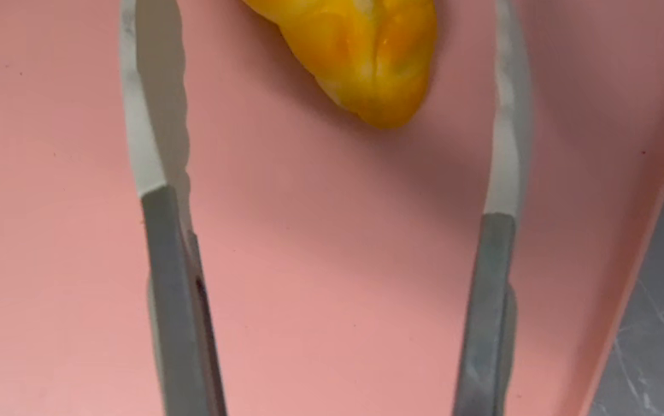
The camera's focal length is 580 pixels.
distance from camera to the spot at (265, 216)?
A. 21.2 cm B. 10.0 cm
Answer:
A
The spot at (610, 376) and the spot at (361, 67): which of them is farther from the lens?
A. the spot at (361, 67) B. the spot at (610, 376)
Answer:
B
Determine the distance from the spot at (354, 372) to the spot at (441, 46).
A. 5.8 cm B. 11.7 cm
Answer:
B
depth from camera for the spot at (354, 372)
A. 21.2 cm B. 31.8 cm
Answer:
A
